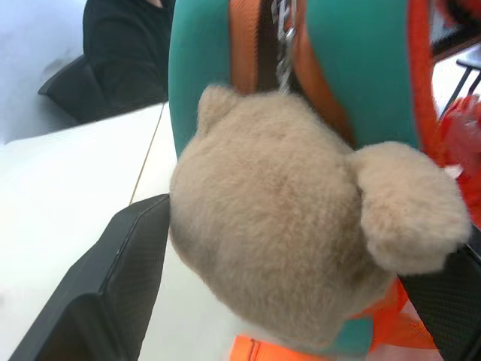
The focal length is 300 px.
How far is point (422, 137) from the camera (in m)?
0.081
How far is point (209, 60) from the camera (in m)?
0.107
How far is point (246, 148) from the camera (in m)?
0.081
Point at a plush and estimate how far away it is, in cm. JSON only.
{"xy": [293, 241], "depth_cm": 6.5}
